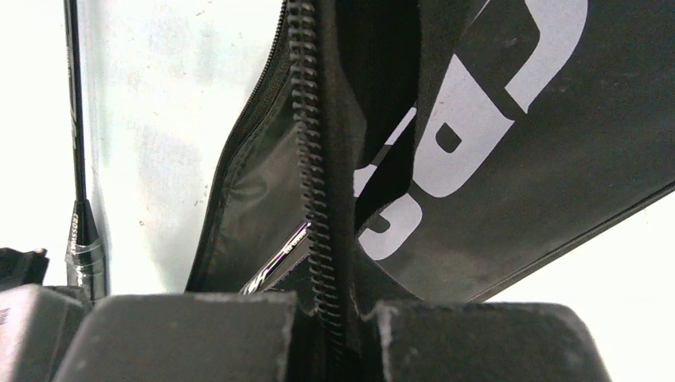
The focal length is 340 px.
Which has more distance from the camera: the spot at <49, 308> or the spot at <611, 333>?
spot at <611, 333>
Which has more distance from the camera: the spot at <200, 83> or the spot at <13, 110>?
spot at <13, 110>
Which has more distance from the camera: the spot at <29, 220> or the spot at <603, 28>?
spot at <29, 220>
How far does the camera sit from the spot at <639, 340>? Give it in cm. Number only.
18.9
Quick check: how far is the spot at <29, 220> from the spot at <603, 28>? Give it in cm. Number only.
42.6
